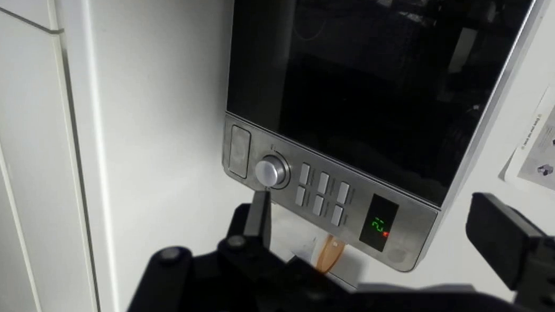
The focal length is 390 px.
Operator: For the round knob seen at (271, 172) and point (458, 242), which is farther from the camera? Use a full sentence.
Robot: Comparing the round knob seen at (271, 172) with point (458, 242), the object at greater depth is point (458, 242).
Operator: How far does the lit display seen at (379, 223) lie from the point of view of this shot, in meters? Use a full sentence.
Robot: From the viewpoint of this photo, the lit display seen at (379, 223) is 0.321 m away.
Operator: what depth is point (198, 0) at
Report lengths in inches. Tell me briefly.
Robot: The camera is separated from point (198, 0) by 13.1 in.
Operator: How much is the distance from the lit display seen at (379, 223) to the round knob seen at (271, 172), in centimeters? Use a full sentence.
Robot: The actual distance between the lit display seen at (379, 223) and the round knob seen at (271, 172) is close to 11.3 cm.
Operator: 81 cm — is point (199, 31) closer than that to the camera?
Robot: Yep.
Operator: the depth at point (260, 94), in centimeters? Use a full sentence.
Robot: From the viewpoint of this photo, point (260, 94) is 36.3 cm away.
